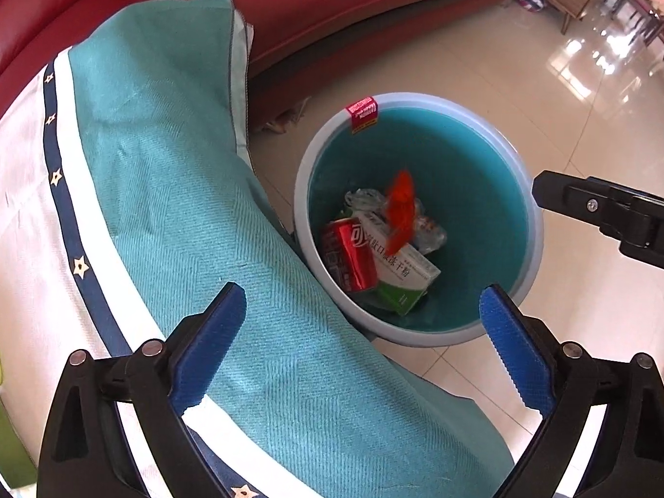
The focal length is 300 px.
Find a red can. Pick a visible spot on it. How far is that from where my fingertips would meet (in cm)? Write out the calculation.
Where the fingertips would meet: pixel (360, 284), depth ≈ 13.1 cm
Red can: pixel (346, 253), depth ≈ 35.9 cm
Ahead = object depth - fingertip depth = 35.9 - 13.1 = 22.8 cm
Right of the fingertips ≈ -1.7 cm
Down from the fingertips ≈ 2.2 cm
Distance = √(ahead² + right² + down²) = √(22.8² + (-1.7)² + 2.2²) = 23.0 cm
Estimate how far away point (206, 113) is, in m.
0.31
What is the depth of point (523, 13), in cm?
122.2
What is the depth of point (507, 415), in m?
0.55
